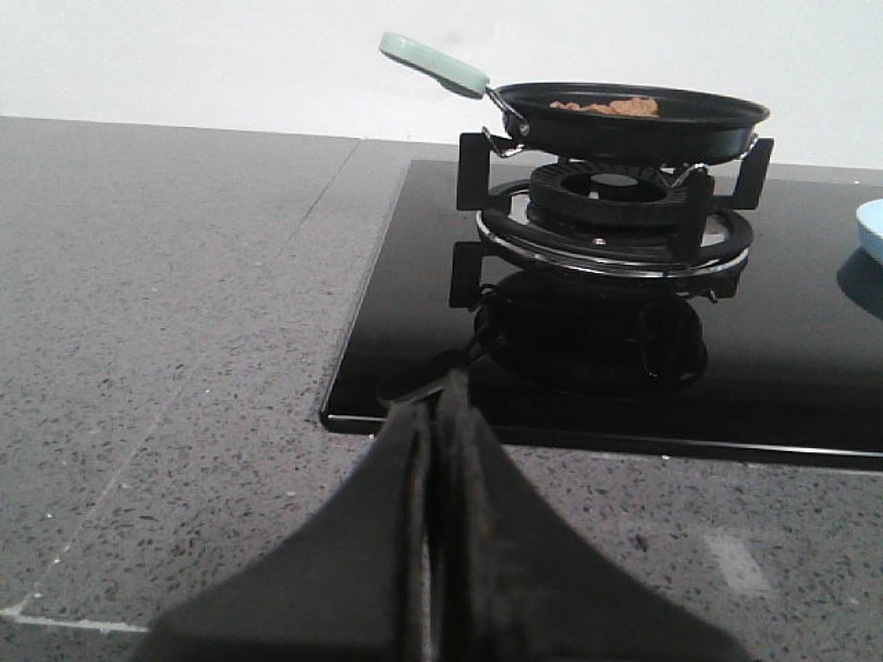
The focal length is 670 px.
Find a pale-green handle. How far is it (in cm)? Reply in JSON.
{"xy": [432, 61], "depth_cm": 36.1}
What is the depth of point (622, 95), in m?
0.496
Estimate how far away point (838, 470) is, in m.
0.245
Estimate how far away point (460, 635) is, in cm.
7.6
